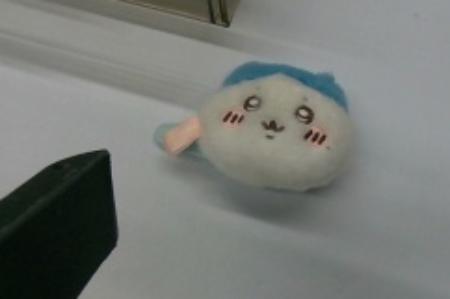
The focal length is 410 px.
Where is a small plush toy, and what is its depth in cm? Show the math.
Location: (268, 130)
Endpoints: (199, 111), (352, 141)
Size in the image = √((352 − 199)² + (141 − 111)²) = 156 px
True size ≈ 6.2 cm
Depth = focal length × true size / size in the image = 410 × 6.2 / 156 = 16.3 cm
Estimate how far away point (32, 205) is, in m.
0.066
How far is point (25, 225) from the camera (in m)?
0.063
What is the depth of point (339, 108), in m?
0.160
